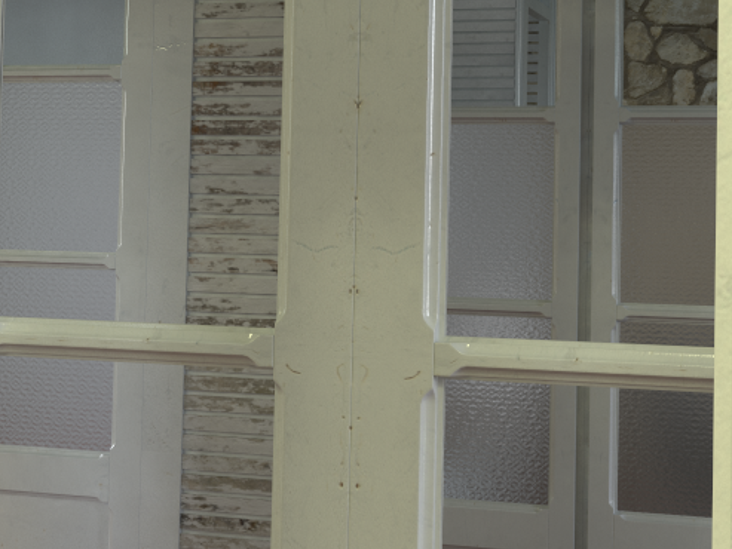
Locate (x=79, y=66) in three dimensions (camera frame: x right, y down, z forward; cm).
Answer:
(-67, -49, 315)

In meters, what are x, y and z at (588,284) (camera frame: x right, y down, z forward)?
(0.47, 0.02, 2.76)

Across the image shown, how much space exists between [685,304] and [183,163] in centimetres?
118

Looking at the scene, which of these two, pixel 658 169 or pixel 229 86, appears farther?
pixel 229 86

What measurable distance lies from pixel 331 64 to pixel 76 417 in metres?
2.06

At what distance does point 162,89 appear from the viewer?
3.06 meters

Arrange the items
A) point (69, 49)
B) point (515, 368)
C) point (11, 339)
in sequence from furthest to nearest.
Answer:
point (69, 49), point (11, 339), point (515, 368)

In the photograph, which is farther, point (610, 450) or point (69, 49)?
point (69, 49)

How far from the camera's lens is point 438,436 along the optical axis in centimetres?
129

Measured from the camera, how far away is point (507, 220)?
9.19 feet

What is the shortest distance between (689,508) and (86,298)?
4.77 feet

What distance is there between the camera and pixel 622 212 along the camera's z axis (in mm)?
2713

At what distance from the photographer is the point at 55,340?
55.6 inches

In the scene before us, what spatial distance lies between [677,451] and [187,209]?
1.22m

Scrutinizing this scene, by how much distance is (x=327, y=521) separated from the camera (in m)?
1.31

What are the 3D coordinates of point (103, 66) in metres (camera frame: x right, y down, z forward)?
(-0.61, -0.49, 3.13)

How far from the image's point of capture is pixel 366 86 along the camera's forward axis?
128 centimetres

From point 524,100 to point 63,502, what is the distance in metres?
1.44

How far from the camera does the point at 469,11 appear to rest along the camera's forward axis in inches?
111

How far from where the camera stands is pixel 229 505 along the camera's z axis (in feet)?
10.00

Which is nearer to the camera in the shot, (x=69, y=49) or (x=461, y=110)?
(x=461, y=110)

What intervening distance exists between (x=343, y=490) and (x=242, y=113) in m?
1.81

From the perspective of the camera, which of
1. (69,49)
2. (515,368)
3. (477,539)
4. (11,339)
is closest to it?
(515,368)
